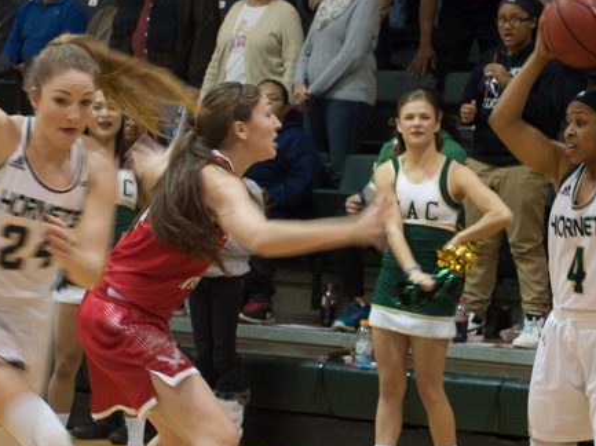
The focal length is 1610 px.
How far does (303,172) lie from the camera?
9.24 meters

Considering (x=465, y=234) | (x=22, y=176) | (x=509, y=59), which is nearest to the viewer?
(x=22, y=176)

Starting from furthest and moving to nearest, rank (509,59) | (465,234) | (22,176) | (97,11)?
1. (97,11)
2. (509,59)
3. (465,234)
4. (22,176)

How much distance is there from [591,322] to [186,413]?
1342mm

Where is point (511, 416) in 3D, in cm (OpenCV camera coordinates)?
(107, 97, 801)

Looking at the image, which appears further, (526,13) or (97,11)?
(97,11)

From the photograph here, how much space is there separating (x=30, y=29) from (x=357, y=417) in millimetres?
4402

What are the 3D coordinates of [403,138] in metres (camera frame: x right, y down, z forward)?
(0.51, -0.41, 7.79)

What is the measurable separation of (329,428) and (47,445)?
430 centimetres

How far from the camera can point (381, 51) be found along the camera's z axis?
11.2 meters

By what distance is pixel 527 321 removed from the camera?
8440mm

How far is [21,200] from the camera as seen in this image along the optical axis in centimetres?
478

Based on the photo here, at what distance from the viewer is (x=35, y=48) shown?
11.3 meters

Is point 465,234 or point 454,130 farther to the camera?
point 454,130

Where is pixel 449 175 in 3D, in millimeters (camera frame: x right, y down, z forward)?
(720, -226, 7626)

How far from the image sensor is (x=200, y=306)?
8.40 m

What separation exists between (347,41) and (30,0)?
2.94m

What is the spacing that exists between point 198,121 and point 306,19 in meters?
6.84

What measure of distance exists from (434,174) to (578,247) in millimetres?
2530

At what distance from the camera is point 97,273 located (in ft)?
15.1

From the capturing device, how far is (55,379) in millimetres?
8504

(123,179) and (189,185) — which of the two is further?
(123,179)

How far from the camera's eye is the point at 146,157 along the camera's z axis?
18.3ft
